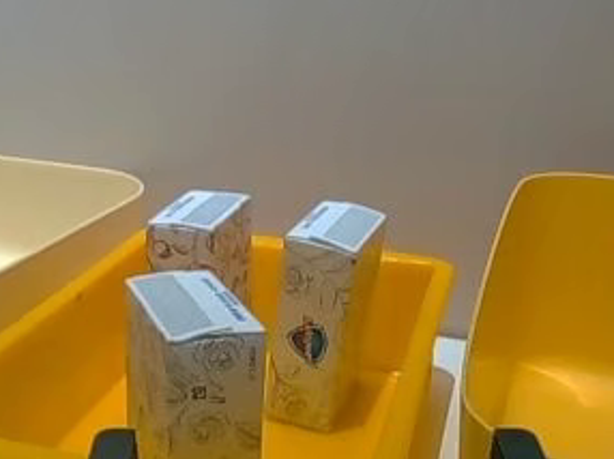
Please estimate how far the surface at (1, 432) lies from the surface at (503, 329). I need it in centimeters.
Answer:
26.0 centimeters
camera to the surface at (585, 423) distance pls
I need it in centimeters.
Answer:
44.6 centimeters
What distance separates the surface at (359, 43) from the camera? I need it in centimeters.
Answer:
50.4 centimeters
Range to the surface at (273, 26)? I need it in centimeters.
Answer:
51.7 centimeters
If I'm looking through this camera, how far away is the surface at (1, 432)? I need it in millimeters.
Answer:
342 millimeters
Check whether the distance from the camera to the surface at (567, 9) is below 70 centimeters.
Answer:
Yes
